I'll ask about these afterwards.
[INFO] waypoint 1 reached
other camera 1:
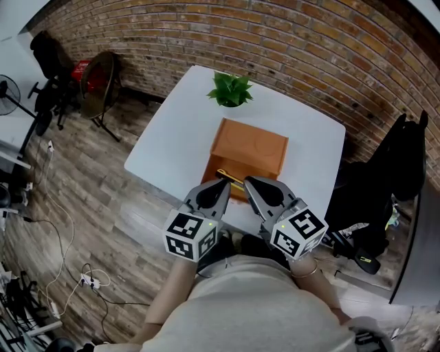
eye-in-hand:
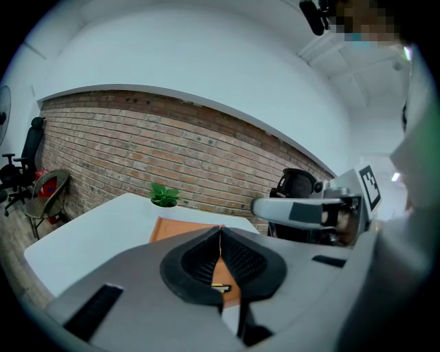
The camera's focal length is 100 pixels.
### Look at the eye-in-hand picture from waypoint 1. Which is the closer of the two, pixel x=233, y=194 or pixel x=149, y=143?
Pixel x=149, y=143

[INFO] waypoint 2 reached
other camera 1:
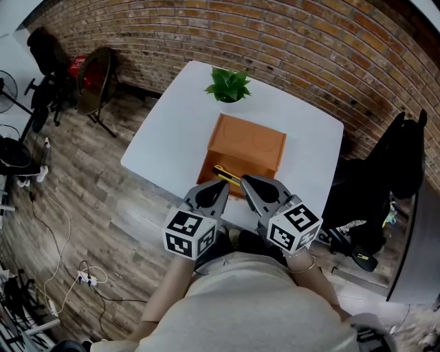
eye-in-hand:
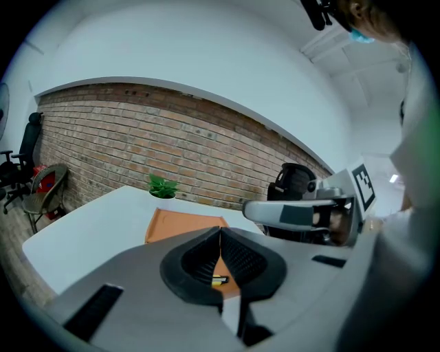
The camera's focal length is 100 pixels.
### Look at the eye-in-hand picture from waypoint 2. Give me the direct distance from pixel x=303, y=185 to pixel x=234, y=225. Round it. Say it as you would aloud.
Forty-three centimetres

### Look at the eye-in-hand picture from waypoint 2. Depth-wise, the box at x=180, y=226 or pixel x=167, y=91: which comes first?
The box at x=180, y=226

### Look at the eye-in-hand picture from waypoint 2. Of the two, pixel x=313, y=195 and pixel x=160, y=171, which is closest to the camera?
Pixel x=313, y=195

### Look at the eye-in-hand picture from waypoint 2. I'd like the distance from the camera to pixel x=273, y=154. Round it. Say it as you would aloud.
Eighty-six centimetres

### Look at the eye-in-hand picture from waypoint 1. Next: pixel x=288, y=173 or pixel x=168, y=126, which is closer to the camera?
Pixel x=288, y=173

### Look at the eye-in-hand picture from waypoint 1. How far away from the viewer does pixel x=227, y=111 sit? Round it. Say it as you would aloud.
Sixty-four centimetres

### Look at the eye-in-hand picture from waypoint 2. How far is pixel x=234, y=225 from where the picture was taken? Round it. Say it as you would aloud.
Fifty centimetres

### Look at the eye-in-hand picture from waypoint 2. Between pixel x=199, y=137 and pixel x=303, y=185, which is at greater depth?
Pixel x=199, y=137

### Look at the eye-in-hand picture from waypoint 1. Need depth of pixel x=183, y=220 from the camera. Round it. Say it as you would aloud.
Forty-seven centimetres

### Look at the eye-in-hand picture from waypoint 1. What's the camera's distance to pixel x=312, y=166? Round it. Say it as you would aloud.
One hundred two centimetres

